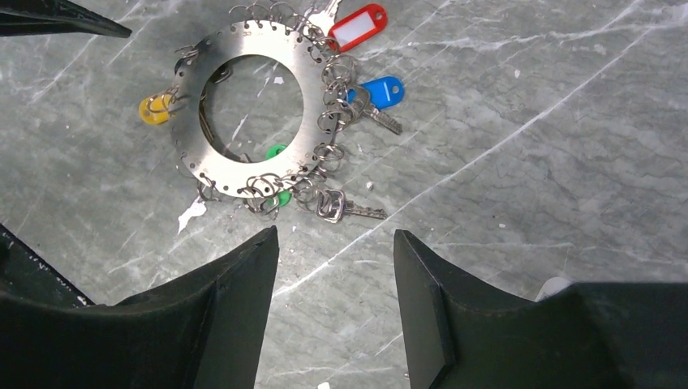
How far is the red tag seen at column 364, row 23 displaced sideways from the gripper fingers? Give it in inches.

right 0.6

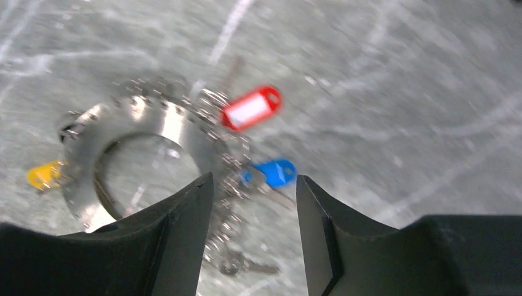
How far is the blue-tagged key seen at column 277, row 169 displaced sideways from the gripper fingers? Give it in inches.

right 0.6

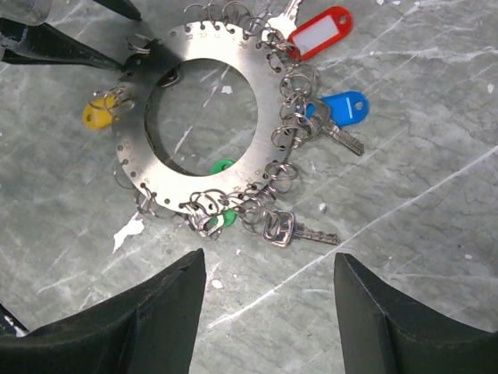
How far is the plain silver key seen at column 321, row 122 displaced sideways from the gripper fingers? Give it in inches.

right 1.2

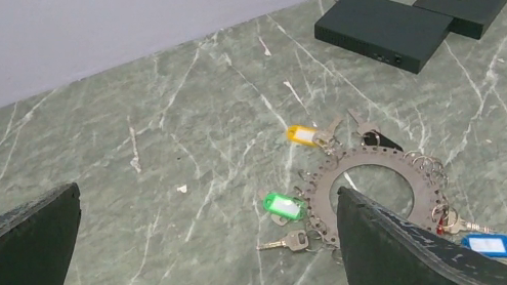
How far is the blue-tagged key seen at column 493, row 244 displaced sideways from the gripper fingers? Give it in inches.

right 10.2

